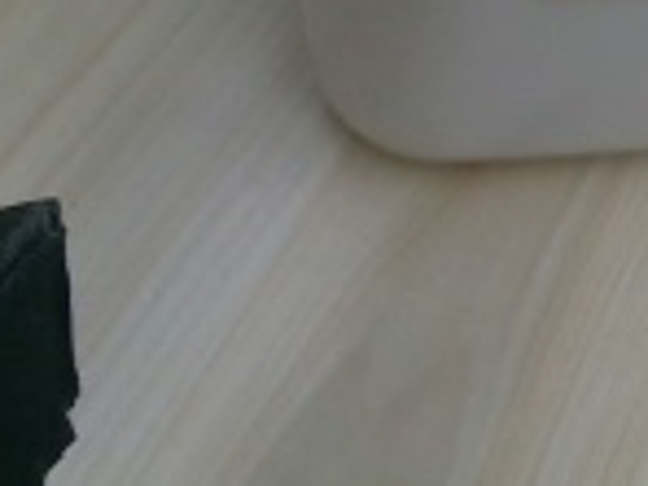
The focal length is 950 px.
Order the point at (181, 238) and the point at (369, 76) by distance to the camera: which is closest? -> The point at (369, 76) is in front.
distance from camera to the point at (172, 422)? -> Approximately 23.5 cm.
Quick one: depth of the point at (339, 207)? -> I'd estimate 25.3 cm.
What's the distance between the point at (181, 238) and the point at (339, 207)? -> About 4.2 cm, straight-line.
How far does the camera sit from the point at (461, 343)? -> 23.8 cm or so.
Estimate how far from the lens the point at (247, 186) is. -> The camera is 25.7 cm from the point at (247, 186).
